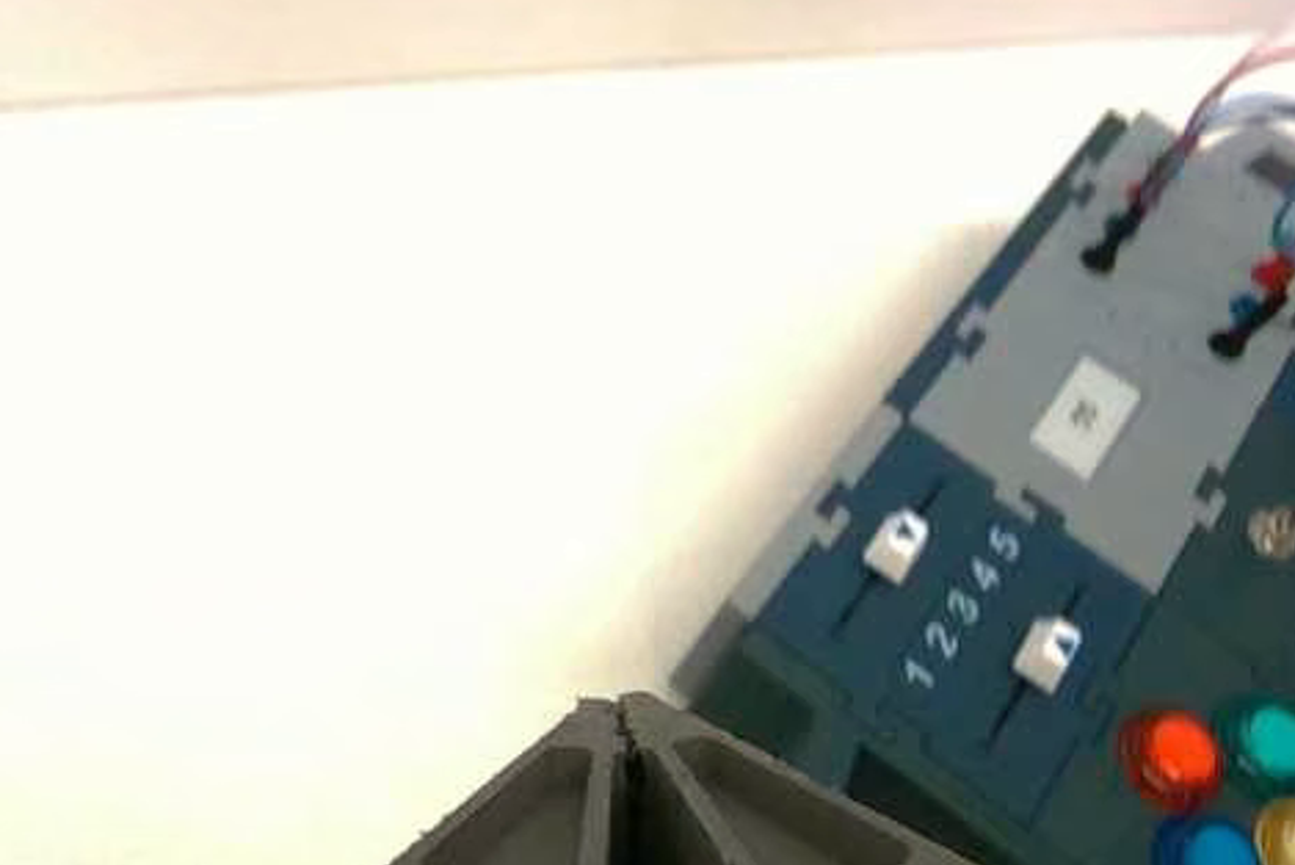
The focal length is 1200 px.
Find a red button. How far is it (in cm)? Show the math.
Pixel: (1166, 747)
Opposite edges: (1149, 712), (1195, 806)
Apparent span = sqrt((1195 - 1149)**2 + (806 - 712)**2) = 105 px
Real span ~ 3.0 cm
Depth = focal length * real span / apparent span = 1200 * 3.0 / 105 = 34.3 cm
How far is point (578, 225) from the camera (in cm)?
53.9
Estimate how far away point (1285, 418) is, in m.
0.435
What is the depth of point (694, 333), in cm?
52.1
